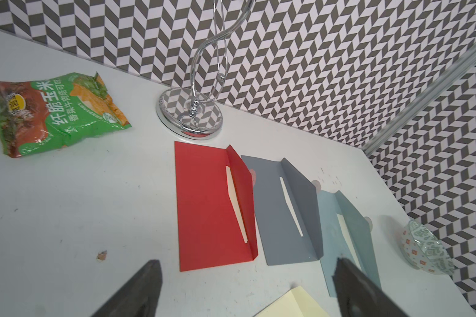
Q: Teleop here, how wide is the red envelope so I can set the jaws? (in m)
A: 0.126 m
Q: What's the distance to the patterned bowl from the camera position? (in m)
A: 0.448 m
Q: Sanity check: how long is the red envelope really? (in m)
A: 0.220 m
Q: Distance between the red envelope near (213, 245) and the patterned bowl near (422, 258) please
(in m)
A: 0.470 m
